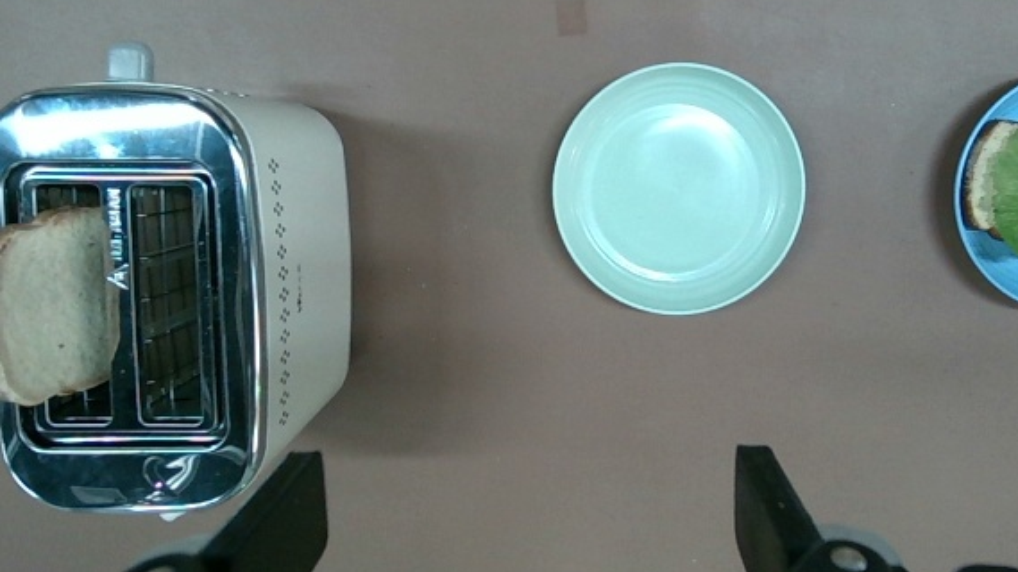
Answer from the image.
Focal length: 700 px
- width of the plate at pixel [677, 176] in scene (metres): 0.200
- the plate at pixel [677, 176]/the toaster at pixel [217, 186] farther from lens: plate
